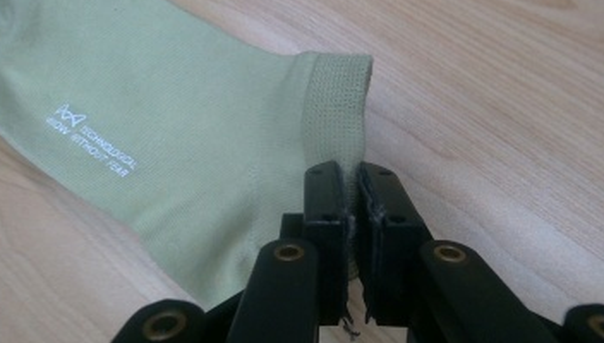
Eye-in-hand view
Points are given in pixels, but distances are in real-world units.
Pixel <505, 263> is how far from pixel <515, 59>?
89 mm
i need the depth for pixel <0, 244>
154 mm
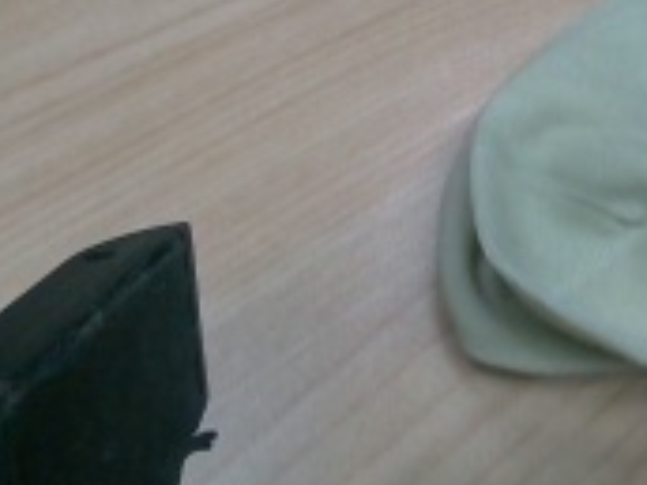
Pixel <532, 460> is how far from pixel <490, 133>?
63 mm
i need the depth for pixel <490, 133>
158 mm
